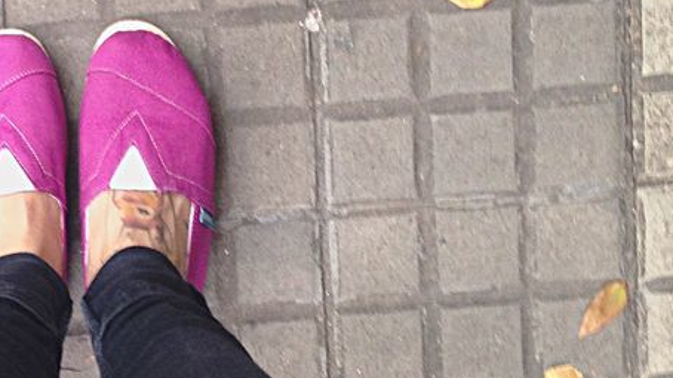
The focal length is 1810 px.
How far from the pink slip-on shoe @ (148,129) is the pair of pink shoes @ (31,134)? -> 0.09 m
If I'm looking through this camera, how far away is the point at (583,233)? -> 1.35 m
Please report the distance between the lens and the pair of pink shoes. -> 1.32 m
